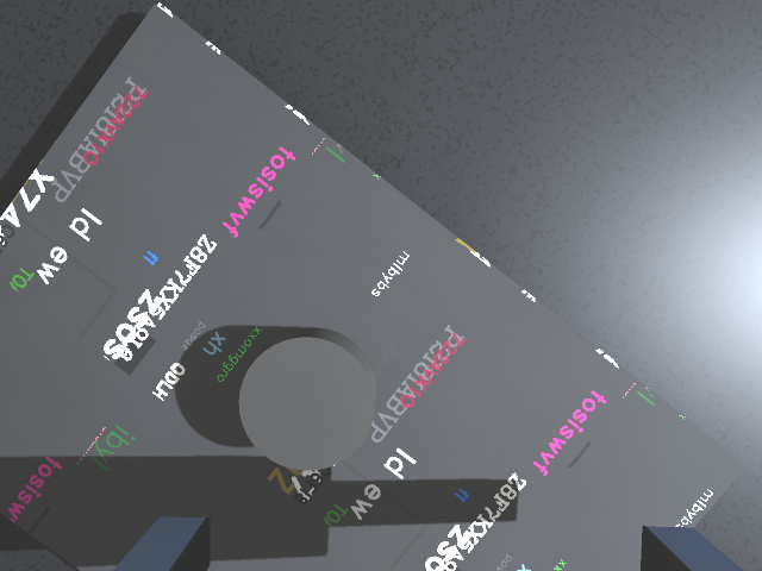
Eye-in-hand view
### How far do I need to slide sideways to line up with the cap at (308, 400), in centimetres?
2.5 to the left

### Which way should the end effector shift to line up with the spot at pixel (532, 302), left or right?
right

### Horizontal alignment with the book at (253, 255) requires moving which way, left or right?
left

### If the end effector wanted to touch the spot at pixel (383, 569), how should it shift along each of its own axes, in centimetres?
0.8 to the left; 2.0 down; 2.4 forward

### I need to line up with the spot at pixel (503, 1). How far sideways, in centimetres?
2.2 to the right

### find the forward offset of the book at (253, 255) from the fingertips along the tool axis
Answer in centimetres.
2.2

